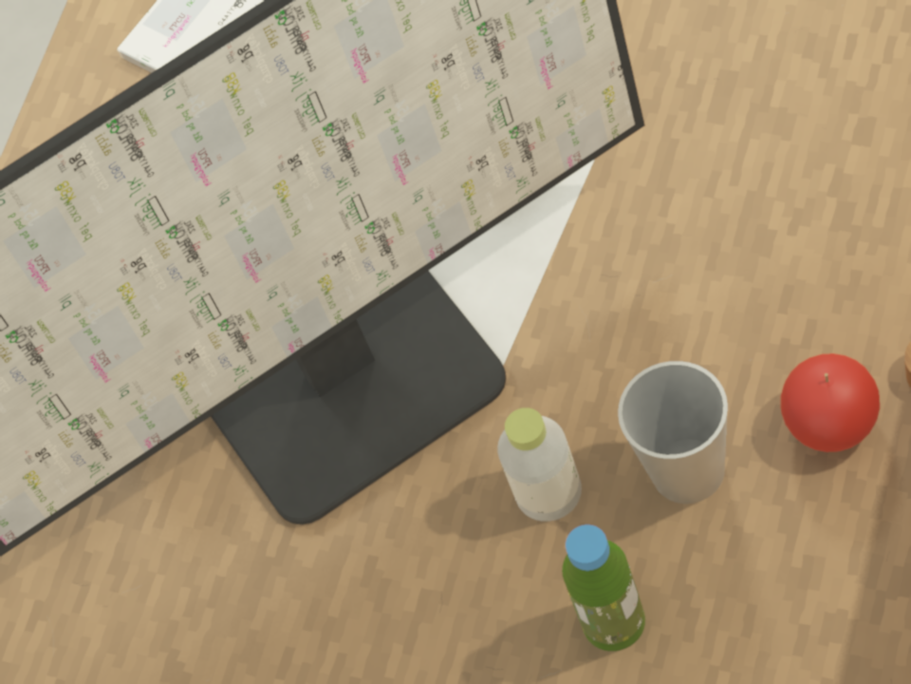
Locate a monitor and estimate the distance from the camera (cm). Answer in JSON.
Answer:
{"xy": [285, 241], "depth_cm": 184.4}

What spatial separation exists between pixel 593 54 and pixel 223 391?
1.277ft

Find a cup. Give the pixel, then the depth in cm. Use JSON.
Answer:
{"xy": [678, 425], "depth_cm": 194.8}

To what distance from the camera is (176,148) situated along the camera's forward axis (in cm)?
169.8

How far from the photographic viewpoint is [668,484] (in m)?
1.905

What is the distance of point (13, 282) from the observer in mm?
1702

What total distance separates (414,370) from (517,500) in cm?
15.7

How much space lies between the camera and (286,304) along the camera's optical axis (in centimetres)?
190.2

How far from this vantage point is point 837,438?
1892 mm

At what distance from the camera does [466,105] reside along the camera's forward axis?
72.88 inches

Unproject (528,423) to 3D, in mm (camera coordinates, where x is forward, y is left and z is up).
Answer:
(1873, -55, -61)

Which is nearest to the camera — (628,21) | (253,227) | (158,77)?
(158,77)

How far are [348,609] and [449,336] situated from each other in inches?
9.73

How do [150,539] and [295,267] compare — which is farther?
[150,539]

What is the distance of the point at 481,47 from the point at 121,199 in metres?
0.295

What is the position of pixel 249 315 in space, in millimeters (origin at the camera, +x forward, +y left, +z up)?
(1885, 157, 20)

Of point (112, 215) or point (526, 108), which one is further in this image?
point (526, 108)

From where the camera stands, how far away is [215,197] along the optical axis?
5.776 feet

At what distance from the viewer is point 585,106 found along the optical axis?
1940 millimetres
